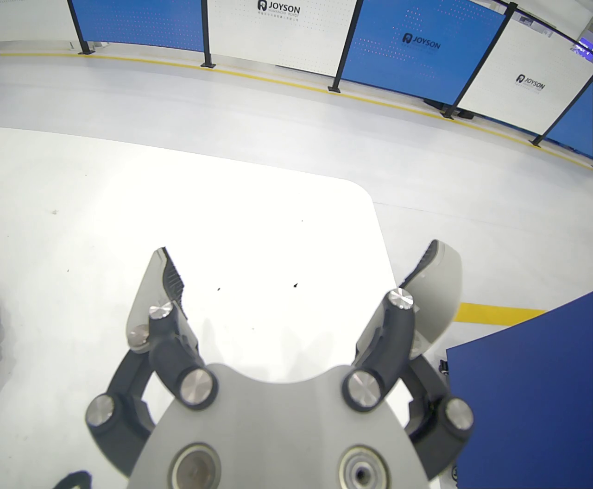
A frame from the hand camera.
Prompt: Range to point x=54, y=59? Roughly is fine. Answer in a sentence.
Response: Seen from the camera, point x=54, y=59 lies at a depth of 212 cm.

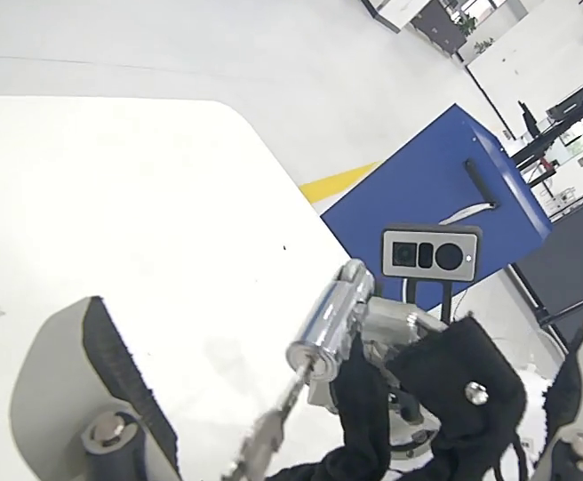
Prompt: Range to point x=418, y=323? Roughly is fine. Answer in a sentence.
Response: Seen from the camera, point x=418, y=323 lies at a depth of 14 cm.

